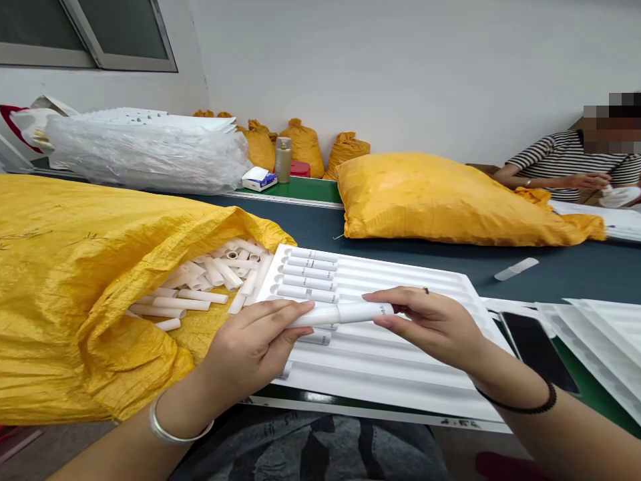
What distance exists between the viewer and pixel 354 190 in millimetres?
649

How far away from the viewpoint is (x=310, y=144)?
197.3cm

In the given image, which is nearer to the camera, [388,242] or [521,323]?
[521,323]

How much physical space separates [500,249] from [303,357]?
29.60 inches

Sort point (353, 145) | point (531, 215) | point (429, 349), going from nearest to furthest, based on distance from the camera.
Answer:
point (429, 349) → point (531, 215) → point (353, 145)

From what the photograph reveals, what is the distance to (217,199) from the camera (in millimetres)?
757

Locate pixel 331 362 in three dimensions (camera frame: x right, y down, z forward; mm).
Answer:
(15, 238, 309)

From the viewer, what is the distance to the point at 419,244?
0.69 metres

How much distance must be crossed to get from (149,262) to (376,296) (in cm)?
32.3

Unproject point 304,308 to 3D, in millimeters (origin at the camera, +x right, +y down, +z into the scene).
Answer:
(-15, 85, 195)

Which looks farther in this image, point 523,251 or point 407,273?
point 523,251

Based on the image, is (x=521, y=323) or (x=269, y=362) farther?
(x=521, y=323)

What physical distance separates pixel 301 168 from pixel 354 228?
1.25m

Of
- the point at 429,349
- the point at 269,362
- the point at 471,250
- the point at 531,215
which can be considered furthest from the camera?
the point at 471,250

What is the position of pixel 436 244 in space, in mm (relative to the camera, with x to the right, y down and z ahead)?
(364, 17, 697)

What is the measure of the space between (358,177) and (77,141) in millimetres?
785

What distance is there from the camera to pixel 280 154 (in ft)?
2.55

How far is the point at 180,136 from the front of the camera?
0.56 m

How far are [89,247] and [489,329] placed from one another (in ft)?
2.30

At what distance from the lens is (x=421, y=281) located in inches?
18.33

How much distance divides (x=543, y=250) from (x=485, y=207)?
0.37 meters

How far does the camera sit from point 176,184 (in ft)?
2.12

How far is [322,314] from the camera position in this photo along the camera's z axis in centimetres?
20.0
